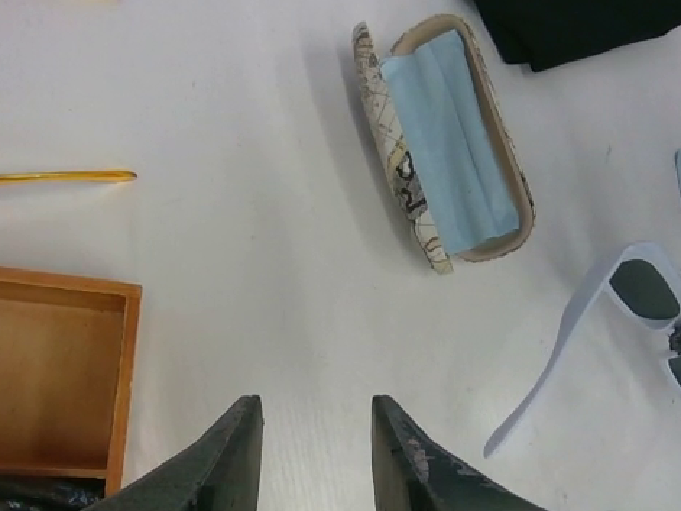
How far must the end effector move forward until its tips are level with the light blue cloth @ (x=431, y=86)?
Approx. 27.8 centimetres.
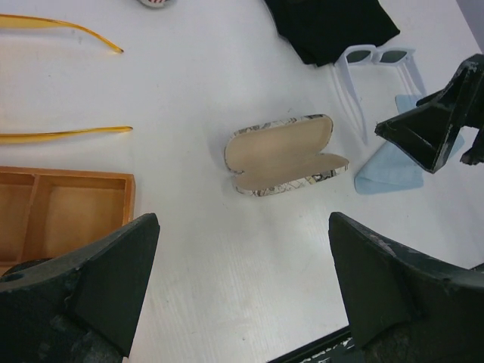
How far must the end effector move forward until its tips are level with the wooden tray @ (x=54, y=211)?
Approx. 9.6 centimetres.
